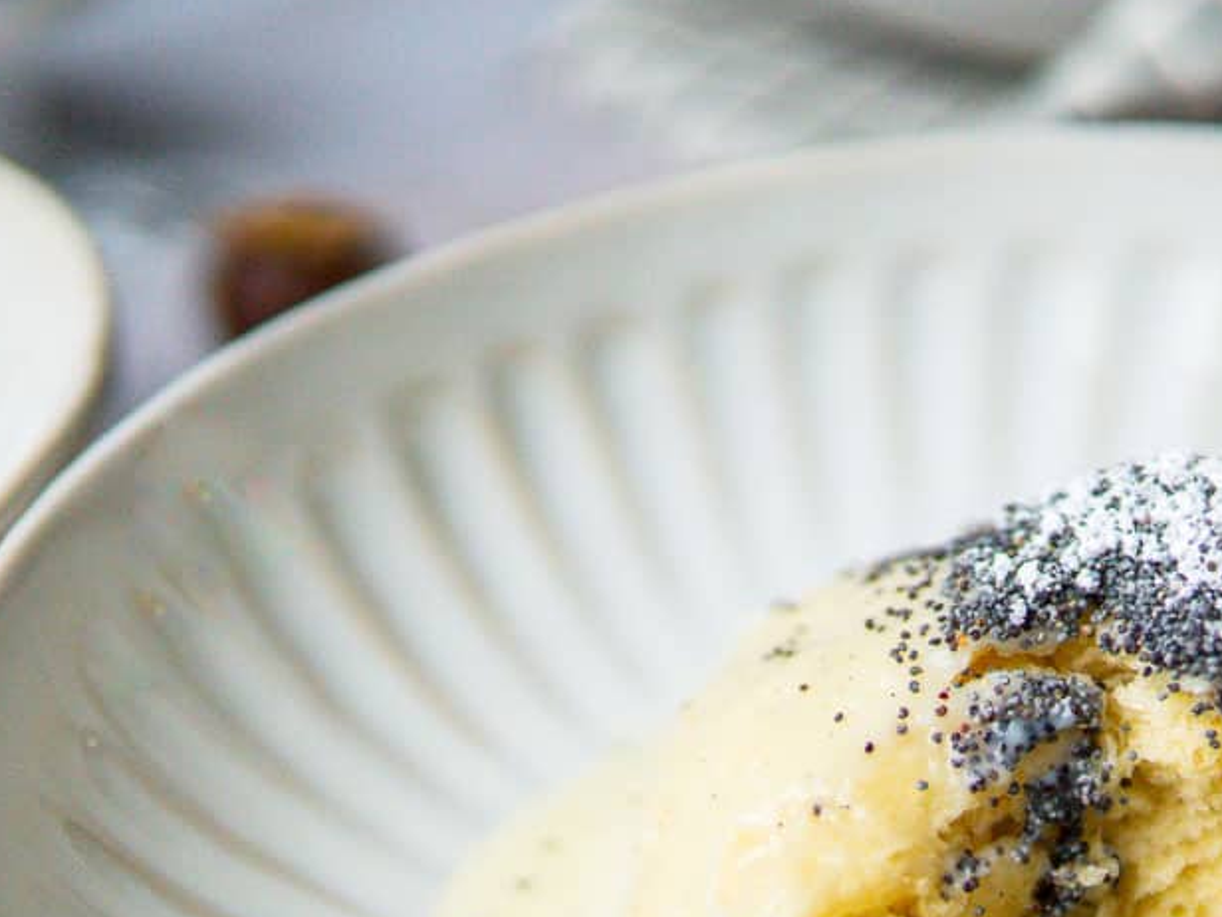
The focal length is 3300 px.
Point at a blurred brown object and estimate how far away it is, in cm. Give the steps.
Position in the image: (288, 255)
Endpoints: (209, 286), (377, 223)
Apparent size = √((377 − 209)² + (286 − 223)²) = 179 px
Physical size ≈ 2.3 cm
Distance from the camera = focal length × physical size / apparent size = 3300 × 2.3 / 179 = 42.4 cm
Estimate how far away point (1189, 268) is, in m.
0.395
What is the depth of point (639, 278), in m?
0.390
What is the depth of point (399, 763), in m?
0.343
